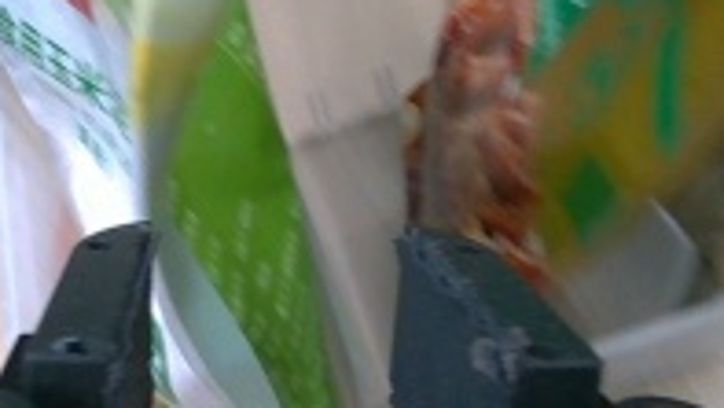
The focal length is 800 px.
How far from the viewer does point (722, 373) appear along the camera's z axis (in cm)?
24.2

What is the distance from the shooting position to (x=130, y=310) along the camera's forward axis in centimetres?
7.7

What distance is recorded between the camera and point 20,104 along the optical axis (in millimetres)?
216

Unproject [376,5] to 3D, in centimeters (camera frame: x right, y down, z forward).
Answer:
(0.4, -6.6, 27.6)

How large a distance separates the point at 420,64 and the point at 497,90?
0.368 ft

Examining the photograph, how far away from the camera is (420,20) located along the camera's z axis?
28.8 centimetres

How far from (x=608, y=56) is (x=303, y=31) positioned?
0.13m

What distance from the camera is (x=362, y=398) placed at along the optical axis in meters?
0.25

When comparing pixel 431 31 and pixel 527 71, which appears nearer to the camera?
pixel 527 71

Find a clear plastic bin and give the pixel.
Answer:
[707,299]

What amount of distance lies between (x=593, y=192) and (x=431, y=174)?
0.08 meters

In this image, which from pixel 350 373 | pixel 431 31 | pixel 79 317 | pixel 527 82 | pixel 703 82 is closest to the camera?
pixel 79 317

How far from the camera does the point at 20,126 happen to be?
21.4cm

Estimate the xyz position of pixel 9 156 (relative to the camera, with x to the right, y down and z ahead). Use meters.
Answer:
(-0.097, -0.014, 0.208)

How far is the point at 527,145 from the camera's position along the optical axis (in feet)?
0.57

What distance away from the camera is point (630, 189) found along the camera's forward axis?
0.533 ft

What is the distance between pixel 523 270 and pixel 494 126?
0.117 feet

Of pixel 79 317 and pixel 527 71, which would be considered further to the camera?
pixel 527 71
